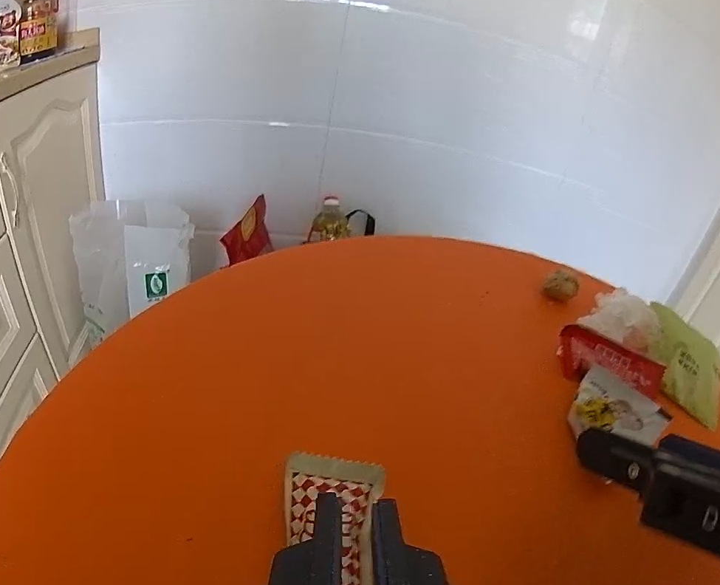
The surface at (527, 204) is how far from the camera in cm?
112.4 centimetres.
Could you estimate how far the surface at (512, 383) is from the camera in cm?
Its depth is about 21.7 centimetres.
Need depth of the surface at (546, 241) from the camera. (in cm)
It's roughly 118.5 centimetres from the lens.
Can you estimate how far the surface at (583, 240) is from the surface at (546, 241) in cm?
Best guess: 11.6 centimetres.
Need depth of the surface at (583, 240) from the camera. (in cm)
Depth: 117.4 centimetres.
What's the camera depth reading for the surface at (580, 261) in cm?
121.3 centimetres from the camera.
What's the spatial distance between the surface at (191, 90) and the surface at (580, 261) in cm?
Somewhere around 110.9 centimetres.
I'd like to know the distance between the surface at (512, 383) and the surface at (249, 321). (in cm)
Estimated: 13.3 centimetres.
